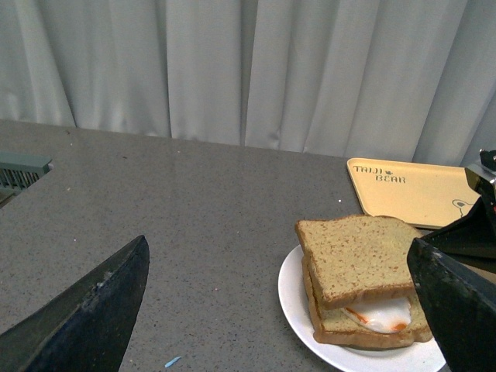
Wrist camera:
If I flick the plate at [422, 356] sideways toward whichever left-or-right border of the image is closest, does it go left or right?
right
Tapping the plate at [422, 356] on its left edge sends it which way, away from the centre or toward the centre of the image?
away from the centre
